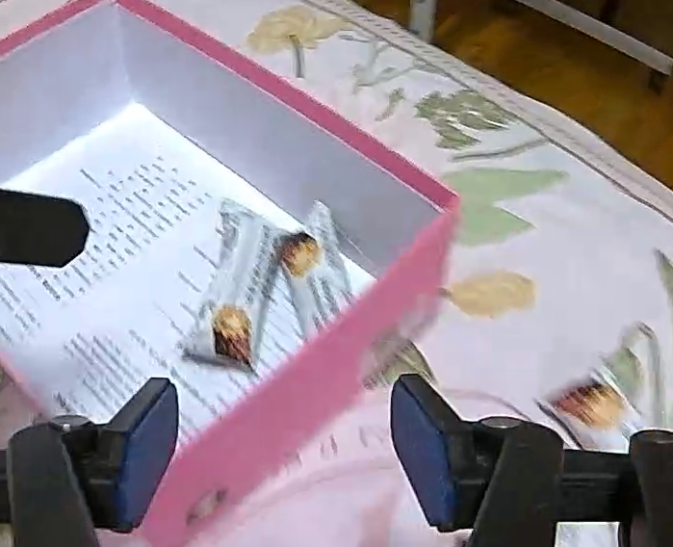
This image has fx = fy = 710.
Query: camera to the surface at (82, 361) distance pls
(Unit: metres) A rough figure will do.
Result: 0.40
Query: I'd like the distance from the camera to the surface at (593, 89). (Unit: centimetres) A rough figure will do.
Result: 121
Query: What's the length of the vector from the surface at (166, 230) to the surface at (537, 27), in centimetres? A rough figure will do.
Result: 108
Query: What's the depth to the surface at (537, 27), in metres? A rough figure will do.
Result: 1.30
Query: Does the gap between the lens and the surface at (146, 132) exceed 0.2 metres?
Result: yes
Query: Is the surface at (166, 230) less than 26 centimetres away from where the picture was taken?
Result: no
